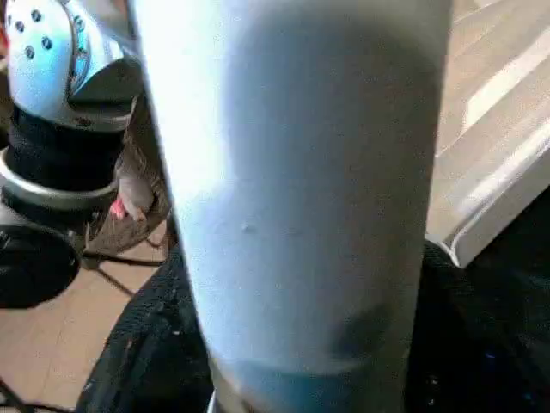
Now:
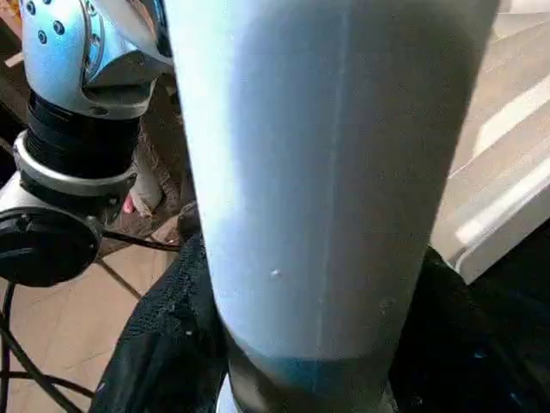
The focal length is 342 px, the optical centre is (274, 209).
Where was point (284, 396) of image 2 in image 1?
out of view
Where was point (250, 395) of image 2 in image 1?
out of view
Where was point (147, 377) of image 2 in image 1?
on the gripper
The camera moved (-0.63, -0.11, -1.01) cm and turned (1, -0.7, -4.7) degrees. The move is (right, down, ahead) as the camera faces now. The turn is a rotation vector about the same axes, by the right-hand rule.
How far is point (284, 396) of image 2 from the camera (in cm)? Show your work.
Match in image 1: out of view, so can't triangulate
Estimated depth ≈ 7.4 cm
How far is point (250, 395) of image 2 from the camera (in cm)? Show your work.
Match in image 1: out of view, so can't triangulate
Estimated depth ≈ 7.9 cm
